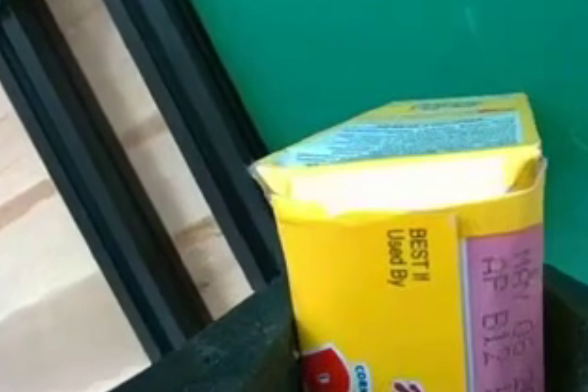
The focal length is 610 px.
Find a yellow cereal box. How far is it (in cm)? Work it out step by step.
Location: (406, 193)
Edges: (294, 307), (541, 305)
Apparent size = sqrt((541 - 294)^2 + (307 - 305)^2) = 247 px
Actual size: about 3.3 cm
Distance = focal length * actual size / apparent size = 610 * 3.3 / 247 = 8.1 cm
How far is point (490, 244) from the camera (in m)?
0.08
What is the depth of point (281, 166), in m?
0.08
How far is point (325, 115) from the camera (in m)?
0.21
